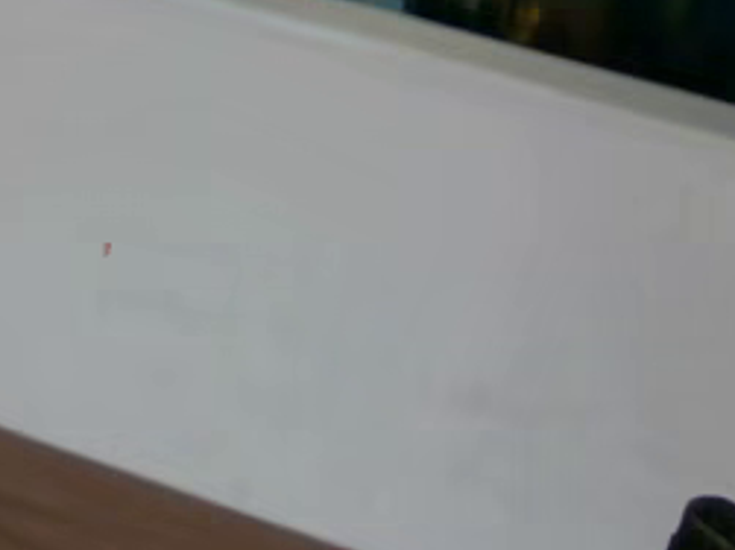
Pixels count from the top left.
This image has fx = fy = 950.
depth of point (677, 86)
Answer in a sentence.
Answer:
It's about 69.2 cm away.
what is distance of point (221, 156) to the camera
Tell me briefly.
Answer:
About 65.4 cm from the camera.
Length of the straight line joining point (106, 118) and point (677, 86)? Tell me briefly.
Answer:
approx 39.8 cm
